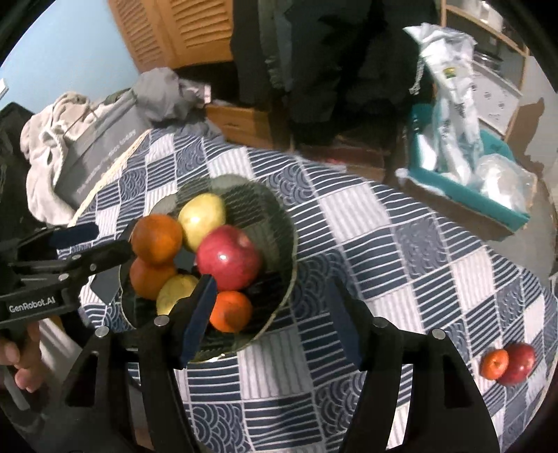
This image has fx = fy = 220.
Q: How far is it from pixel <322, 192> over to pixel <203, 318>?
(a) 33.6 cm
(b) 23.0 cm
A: (b)
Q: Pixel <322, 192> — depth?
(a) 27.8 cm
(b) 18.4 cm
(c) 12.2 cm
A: (a)
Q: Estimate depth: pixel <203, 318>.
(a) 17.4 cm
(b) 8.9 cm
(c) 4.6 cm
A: (b)
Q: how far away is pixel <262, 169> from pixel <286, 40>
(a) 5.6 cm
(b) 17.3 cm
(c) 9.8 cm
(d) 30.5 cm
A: (d)
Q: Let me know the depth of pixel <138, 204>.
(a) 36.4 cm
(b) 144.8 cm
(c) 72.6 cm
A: (a)
